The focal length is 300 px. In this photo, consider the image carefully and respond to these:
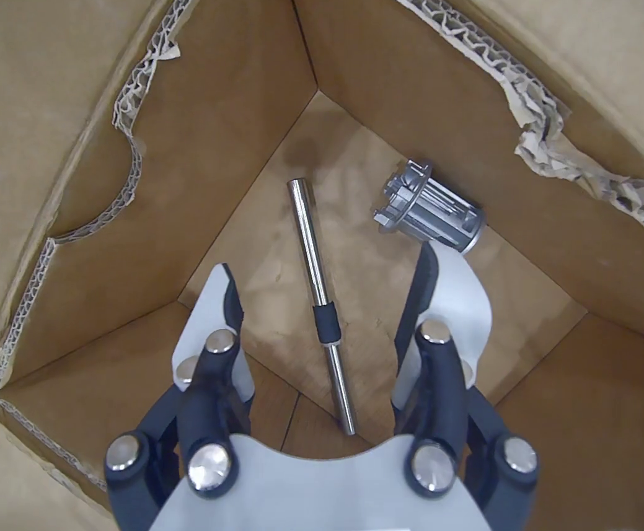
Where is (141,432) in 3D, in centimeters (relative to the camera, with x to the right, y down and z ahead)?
(-4.5, 4.2, 7.7)

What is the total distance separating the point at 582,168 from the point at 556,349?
0.704 feet

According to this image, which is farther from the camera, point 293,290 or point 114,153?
point 293,290

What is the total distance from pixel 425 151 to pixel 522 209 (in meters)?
0.07

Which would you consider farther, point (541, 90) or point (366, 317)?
point (366, 317)

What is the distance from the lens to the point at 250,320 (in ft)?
0.90

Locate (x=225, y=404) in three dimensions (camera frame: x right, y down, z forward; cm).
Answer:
(-2.4, 3.5, 7.7)

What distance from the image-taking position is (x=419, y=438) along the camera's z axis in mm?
67

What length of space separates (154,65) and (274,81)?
8.8 centimetres

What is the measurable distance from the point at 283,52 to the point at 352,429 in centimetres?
28.8

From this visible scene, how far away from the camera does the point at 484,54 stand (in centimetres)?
8.2

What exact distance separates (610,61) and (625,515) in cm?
21.2

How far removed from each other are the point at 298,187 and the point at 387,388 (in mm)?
192

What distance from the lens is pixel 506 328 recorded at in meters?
0.25

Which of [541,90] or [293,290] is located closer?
[541,90]

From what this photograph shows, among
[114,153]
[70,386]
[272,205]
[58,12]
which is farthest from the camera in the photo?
[272,205]

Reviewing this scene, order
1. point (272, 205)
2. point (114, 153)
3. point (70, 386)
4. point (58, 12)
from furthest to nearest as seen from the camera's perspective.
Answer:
point (272, 205), point (70, 386), point (114, 153), point (58, 12)

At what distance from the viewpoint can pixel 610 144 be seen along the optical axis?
83mm

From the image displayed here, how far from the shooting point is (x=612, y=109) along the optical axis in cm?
7.7

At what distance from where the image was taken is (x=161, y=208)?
6.47 inches

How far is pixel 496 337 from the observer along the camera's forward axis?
0.844 ft

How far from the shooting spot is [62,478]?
0.435 ft

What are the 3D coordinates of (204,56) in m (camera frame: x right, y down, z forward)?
(-0.049, -0.085, 0.117)
